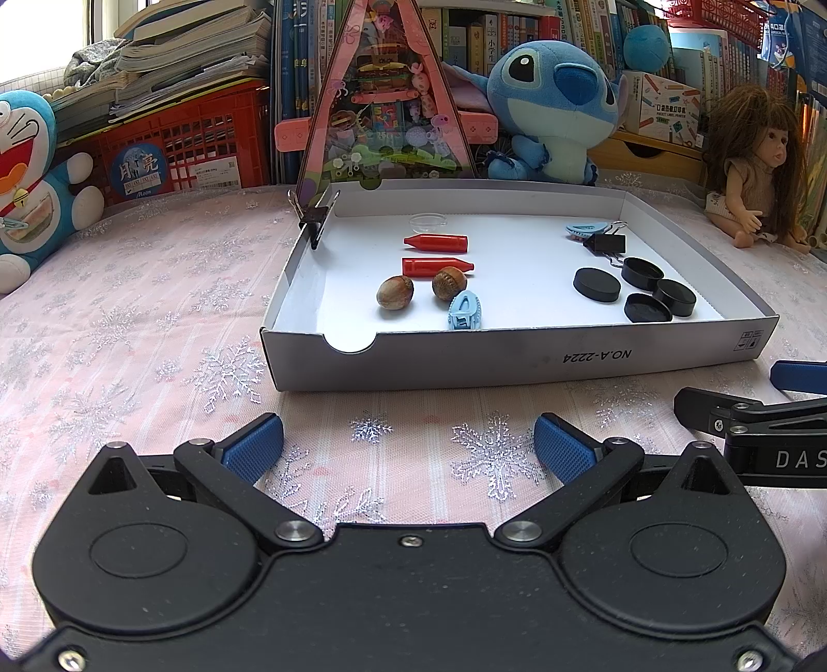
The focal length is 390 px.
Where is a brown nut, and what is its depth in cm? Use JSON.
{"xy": [394, 295], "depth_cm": 21.0}
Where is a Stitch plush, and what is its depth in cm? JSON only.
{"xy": [547, 92], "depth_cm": 30.1}
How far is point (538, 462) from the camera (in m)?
0.140
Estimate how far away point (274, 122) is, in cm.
39.7
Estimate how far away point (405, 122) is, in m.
0.333
